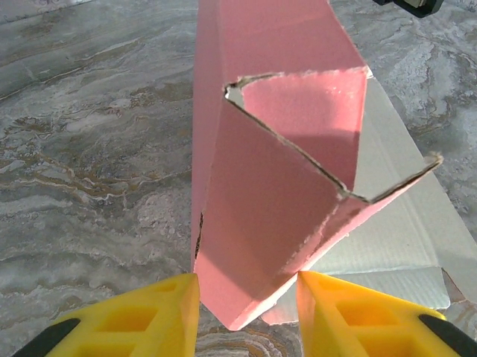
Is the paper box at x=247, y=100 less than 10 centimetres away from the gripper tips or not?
Yes.
